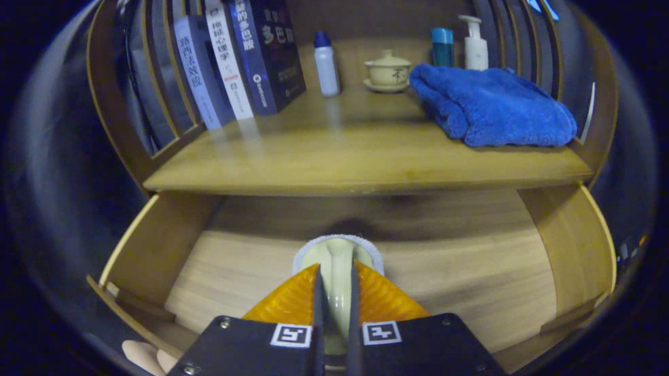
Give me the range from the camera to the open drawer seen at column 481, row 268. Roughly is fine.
approximately 19 cm
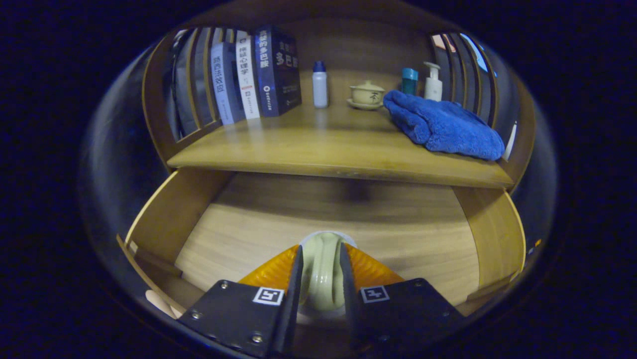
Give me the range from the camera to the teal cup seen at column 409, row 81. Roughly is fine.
approximately 25 cm
